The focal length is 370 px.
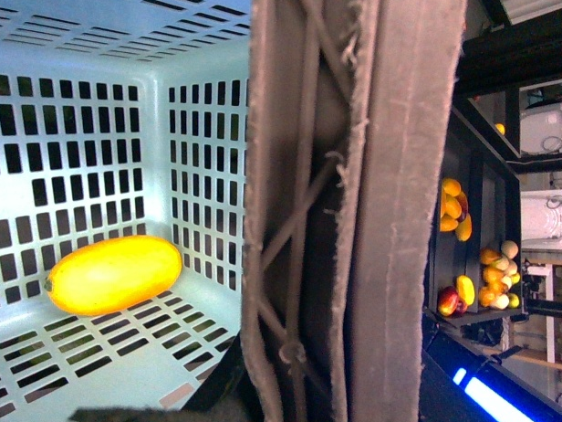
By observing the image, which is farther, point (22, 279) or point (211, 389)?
point (22, 279)

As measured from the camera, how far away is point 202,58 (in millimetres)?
270

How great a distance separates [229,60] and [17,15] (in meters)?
0.12

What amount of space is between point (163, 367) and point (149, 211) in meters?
0.15

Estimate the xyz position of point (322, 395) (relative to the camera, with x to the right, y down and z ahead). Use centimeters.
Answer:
(0.8, 3.7, 7.2)

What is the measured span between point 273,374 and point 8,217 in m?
0.28

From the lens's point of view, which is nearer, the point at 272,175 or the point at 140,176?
the point at 272,175

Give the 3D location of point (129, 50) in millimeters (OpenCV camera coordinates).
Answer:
(-108, -114, 258)

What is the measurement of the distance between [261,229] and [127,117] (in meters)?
0.29

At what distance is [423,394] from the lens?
7.5cm

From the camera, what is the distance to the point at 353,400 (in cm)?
7.1

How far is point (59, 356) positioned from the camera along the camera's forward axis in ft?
0.86

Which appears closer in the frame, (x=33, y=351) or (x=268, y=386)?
(x=268, y=386)

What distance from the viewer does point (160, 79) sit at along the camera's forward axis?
324 mm

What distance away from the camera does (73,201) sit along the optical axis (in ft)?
0.98

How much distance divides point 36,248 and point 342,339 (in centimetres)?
29.9

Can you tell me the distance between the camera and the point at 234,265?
31.2 centimetres

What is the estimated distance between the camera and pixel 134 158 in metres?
0.34

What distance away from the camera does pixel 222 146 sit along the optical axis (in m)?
0.29

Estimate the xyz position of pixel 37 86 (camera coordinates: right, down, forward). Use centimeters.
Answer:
(-17.7, -9.1, 26.4)
